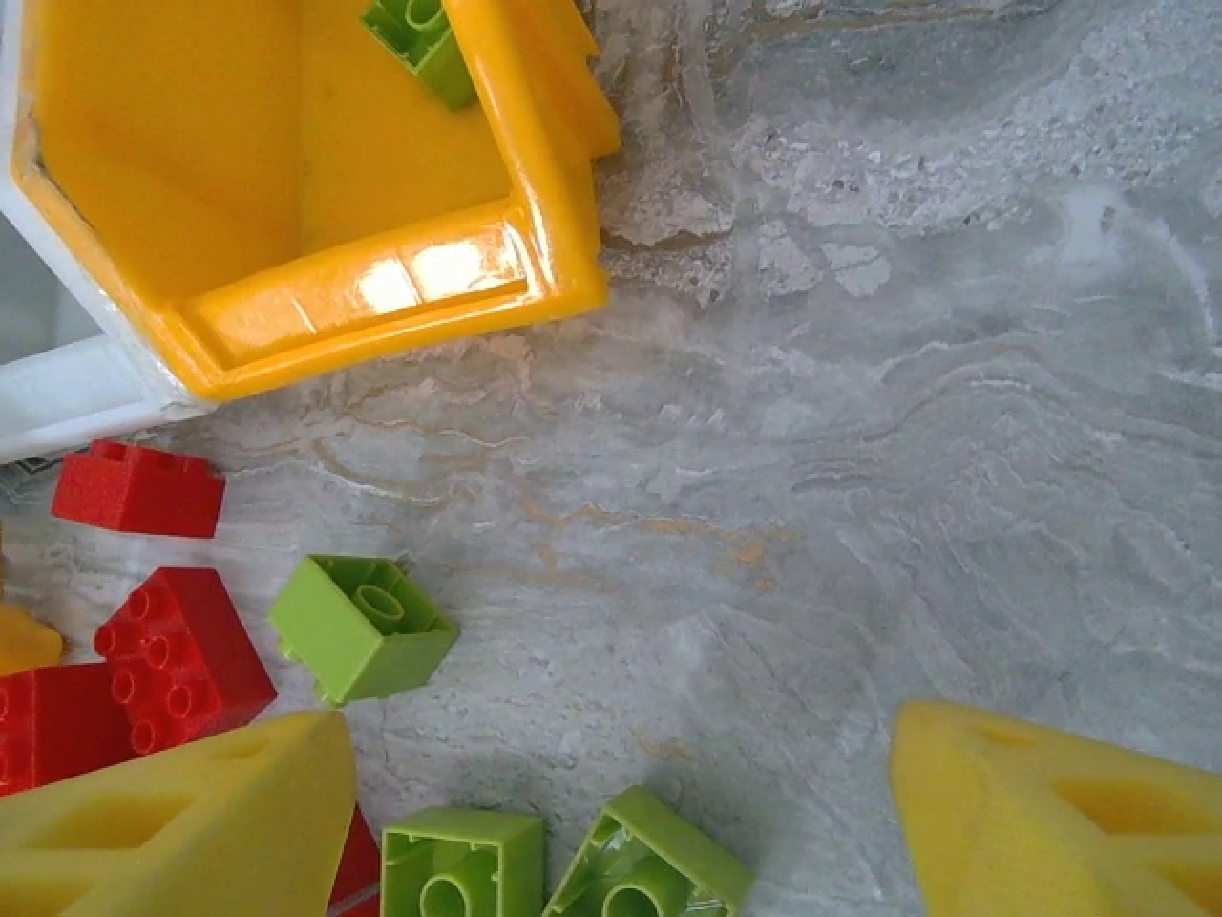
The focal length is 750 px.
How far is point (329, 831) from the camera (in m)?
0.088
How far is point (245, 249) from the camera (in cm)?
21.4
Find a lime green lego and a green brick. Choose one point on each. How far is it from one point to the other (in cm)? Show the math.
Lime green lego: at (350, 616), depth: about 17.1 cm
Green brick: at (451, 860), depth: about 17.1 cm
Offset across the image: about 6.1 cm
Depth offset = 17.1 - 17.1 = 0.0 cm
Straight-line distance = sqrt(offset across the image^2 + depth offset^2) = sqrt(6.1^2 + 0.0^2) = 6.1 cm
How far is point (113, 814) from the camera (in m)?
0.071
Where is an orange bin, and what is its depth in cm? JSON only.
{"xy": [273, 199], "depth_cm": 22.8}
